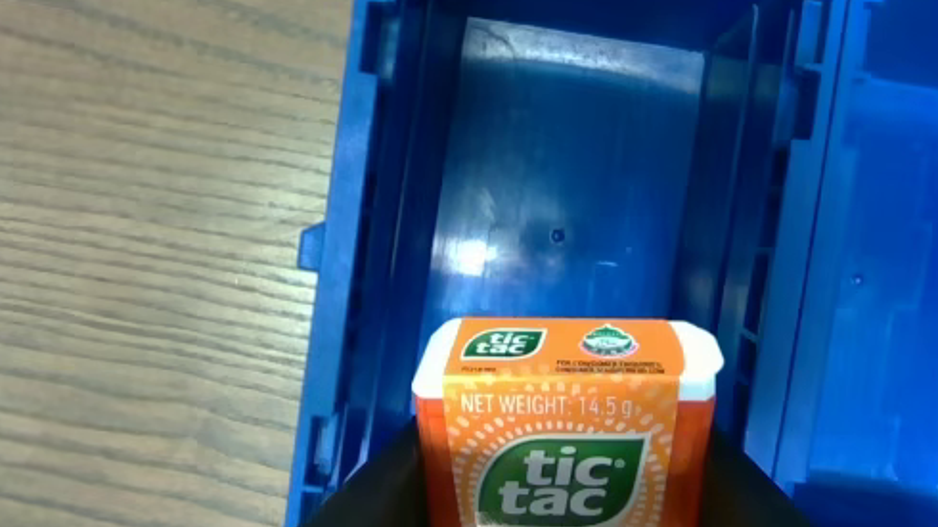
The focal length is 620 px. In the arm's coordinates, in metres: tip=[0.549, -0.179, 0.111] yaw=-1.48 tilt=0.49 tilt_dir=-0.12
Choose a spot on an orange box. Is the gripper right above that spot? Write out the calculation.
Orange box: at (569, 443)
Where the gripper would land: (553, 455)
Gap right in the picture ≈ 0.001 m
Gap up in the picture ≈ 0.010 m
Picture right, in the arm's axes = (cos(yaw), sin(yaw)) = (cos(-1.48), sin(-1.48)) = (0.091, -0.996)
Picture up, in the arm's axes = (-sin(yaw), cos(yaw)) = (0.996, 0.091)
Move = gap right * picture right + gap up * picture up = 0.001 * (0.091, -0.996) + 0.010 * (0.996, 0.091) = (0.010, 0.000) m
Target = tip + move = (0.549, -0.179) + (0.010, 0.000) = (0.559, -0.179) m
Distance to move = sqrt(0.010^2 + 0.000^2) = 0.010 m
Lined up (within 0.02 m)? 0.010 < 0.02, so yes
